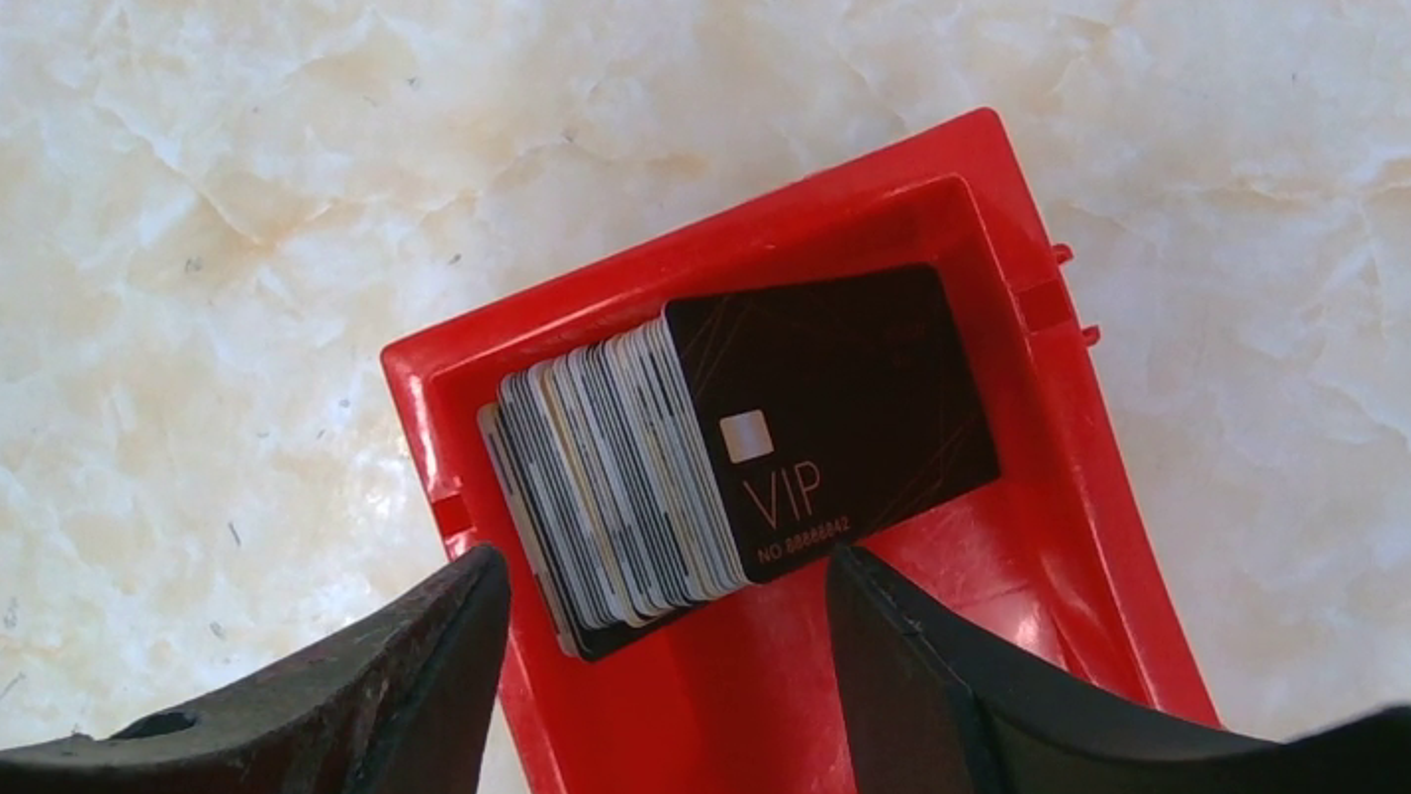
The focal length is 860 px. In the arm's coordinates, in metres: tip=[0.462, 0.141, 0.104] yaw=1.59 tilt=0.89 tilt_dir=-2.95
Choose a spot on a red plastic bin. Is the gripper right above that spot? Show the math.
Red plastic bin: pixel (677, 737)
Spot straight below the gripper: (687, 549)
Gap right in the image: about -0.012 m
Gap up in the image: about -0.055 m
Image right, in the arm's axes = (cos(yaw), sin(yaw)) = (cos(1.59), sin(1.59)) = (-0.019, 1.000)
Image up, in the arm's axes = (-sin(yaw), cos(yaw)) = (-1.000, -0.019)
Move = gap right * image right + gap up * image up = -0.012 * (-0.019, 1.000) + (-0.055) * (-1.000, -0.019) = (0.055, -0.011) m
Target = tip + move = (0.462, 0.141) + (0.055, -0.011) = (0.517, 0.130) m
Length of the move = sqrt(0.055^2 + (-0.011)^2) = 0.056 m
Lined up (within 0.02 m)? 0.056 >= 0.02, so no
